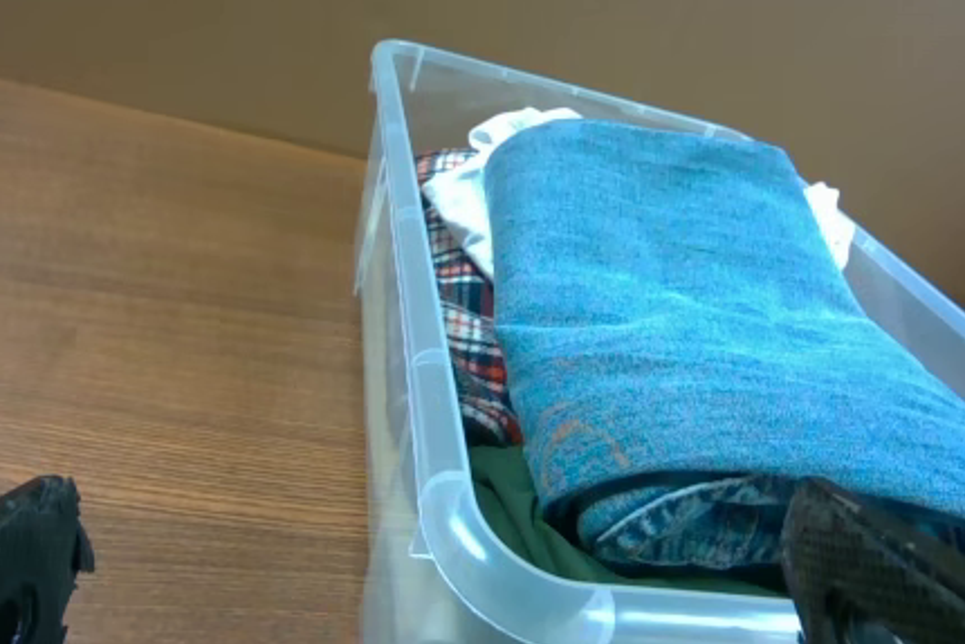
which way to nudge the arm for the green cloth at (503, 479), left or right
right
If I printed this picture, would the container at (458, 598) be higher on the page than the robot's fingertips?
no
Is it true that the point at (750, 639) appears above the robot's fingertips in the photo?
no
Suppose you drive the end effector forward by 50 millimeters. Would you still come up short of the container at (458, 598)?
no
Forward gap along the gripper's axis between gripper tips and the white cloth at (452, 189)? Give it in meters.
approximately 0.271 meters
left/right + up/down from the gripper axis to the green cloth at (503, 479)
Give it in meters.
0.023 meters right, then 0.104 meters down
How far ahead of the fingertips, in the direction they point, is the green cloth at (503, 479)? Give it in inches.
approximately 4.6 inches
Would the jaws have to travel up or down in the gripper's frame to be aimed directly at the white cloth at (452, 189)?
down
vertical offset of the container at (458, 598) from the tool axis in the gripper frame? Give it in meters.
0.049 meters down
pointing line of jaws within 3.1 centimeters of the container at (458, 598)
no
